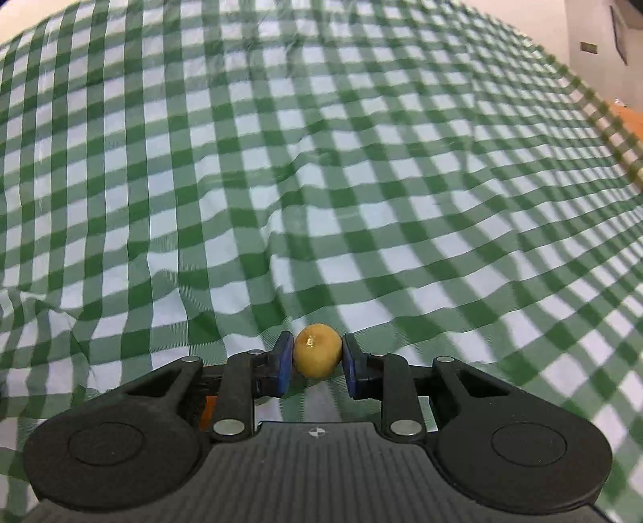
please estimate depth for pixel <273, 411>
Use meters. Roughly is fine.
~0.16m
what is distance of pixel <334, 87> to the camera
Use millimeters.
~377mm
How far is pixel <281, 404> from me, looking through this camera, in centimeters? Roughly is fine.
~16cm
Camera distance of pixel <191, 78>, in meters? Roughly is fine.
~0.33m
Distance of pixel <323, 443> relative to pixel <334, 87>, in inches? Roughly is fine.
~17in
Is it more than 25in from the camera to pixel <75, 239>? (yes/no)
no
